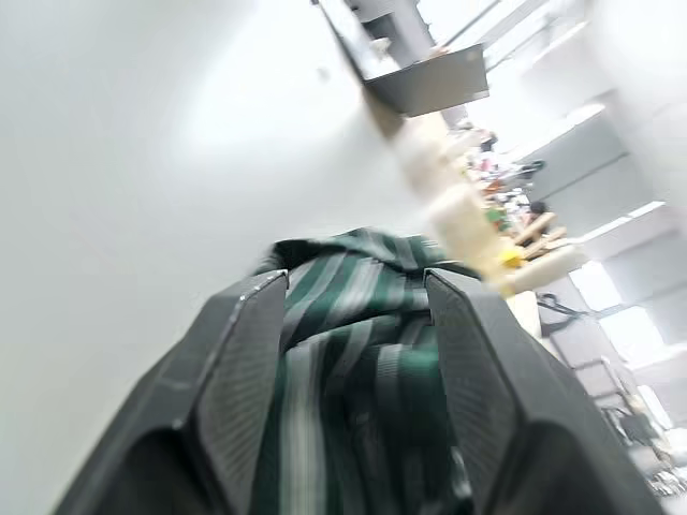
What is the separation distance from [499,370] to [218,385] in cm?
5.0

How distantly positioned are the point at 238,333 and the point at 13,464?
0.075m

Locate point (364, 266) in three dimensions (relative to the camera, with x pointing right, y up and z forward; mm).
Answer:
(12, 3, 226)

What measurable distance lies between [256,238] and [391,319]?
9.1 centimetres

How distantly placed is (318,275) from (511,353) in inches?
5.79

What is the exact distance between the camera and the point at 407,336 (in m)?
0.189

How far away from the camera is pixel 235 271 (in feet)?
0.535

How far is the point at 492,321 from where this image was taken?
0.065m

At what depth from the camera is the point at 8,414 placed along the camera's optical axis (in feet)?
0.277

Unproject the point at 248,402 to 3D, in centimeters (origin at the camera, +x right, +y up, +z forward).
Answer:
(-2.1, -2.8, 7.0)

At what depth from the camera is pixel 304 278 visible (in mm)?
191

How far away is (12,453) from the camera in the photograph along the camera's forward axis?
3.22 inches

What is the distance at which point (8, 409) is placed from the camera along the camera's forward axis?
0.085 metres

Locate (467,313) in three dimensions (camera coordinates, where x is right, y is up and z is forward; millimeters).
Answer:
(25, -9, 69)

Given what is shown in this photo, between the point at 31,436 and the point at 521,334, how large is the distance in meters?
0.126

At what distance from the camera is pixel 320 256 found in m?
0.215

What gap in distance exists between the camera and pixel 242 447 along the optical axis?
66 mm
